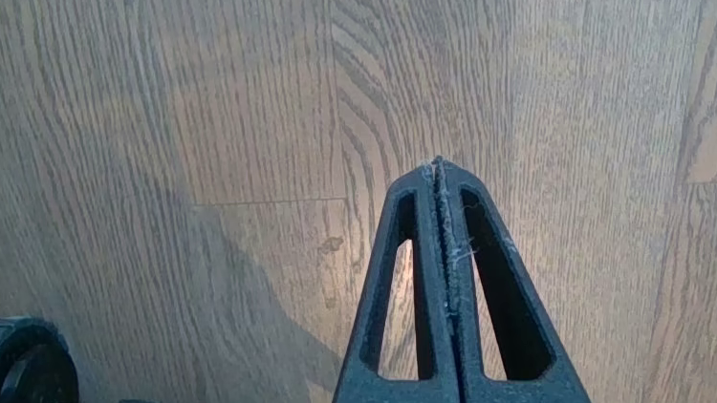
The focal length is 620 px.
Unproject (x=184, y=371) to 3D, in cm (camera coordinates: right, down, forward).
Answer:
(-15.5, 15.3, 55.4)

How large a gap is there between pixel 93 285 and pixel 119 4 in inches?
9.20

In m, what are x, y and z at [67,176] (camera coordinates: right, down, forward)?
(-0.226, -0.019, 0.488)

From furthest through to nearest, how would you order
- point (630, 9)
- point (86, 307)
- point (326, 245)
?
1. point (86, 307)
2. point (326, 245)
3. point (630, 9)

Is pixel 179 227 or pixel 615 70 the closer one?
pixel 615 70

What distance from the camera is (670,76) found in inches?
16.63

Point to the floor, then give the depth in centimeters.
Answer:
(155,55), 44.6 centimeters

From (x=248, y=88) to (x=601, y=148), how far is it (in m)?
0.262

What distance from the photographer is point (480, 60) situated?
0.429m

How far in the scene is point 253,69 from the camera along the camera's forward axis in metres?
0.445

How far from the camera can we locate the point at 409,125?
451 millimetres

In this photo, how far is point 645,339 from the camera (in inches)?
19.78

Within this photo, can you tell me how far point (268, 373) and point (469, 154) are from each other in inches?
10.47

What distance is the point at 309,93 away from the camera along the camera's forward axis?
448 mm

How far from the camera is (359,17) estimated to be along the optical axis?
42.5cm

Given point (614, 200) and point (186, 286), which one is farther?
point (186, 286)

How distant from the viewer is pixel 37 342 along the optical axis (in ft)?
1.665

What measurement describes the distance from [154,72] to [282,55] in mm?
94
